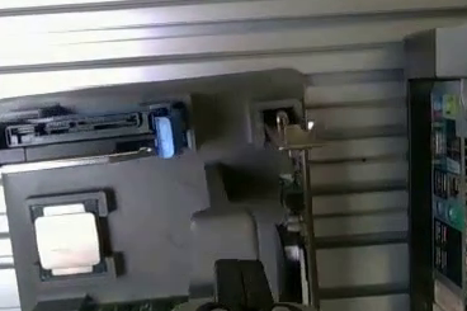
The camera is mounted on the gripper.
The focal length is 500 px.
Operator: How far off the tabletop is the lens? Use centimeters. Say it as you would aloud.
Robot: Thirty-six centimetres
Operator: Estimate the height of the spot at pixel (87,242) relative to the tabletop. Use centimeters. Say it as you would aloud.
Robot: Two centimetres
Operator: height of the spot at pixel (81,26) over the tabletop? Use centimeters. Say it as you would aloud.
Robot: Zero centimetres
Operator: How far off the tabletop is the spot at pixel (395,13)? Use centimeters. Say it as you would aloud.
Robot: Zero centimetres
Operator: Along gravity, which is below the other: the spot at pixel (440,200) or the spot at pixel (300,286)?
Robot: The spot at pixel (440,200)
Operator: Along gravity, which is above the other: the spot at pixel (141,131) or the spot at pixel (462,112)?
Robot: The spot at pixel (141,131)
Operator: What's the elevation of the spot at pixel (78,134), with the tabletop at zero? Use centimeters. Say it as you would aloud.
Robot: Sixteen centimetres
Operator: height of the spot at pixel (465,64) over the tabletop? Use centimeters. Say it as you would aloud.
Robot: Nine centimetres
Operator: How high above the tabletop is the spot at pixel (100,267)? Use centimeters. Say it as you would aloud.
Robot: Two centimetres
